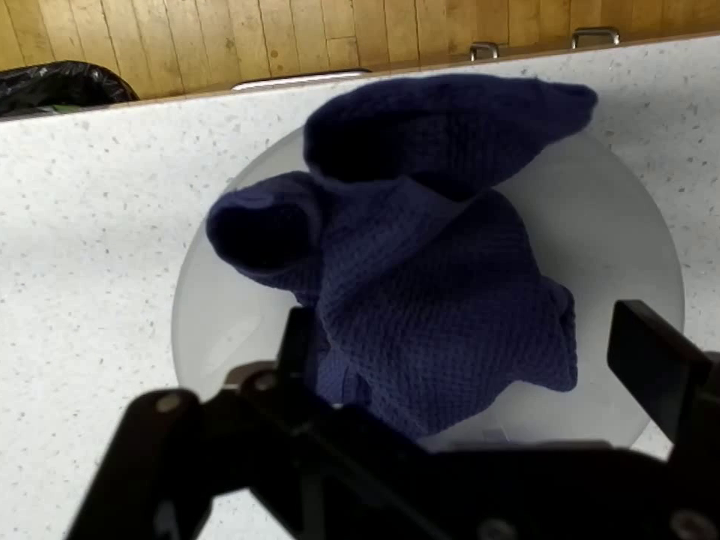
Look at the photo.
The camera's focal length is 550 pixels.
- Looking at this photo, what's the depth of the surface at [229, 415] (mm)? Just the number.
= 114
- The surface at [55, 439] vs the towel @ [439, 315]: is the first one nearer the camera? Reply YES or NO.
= NO.
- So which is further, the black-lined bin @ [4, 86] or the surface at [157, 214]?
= black-lined bin @ [4, 86]
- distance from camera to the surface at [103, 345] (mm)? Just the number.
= 317
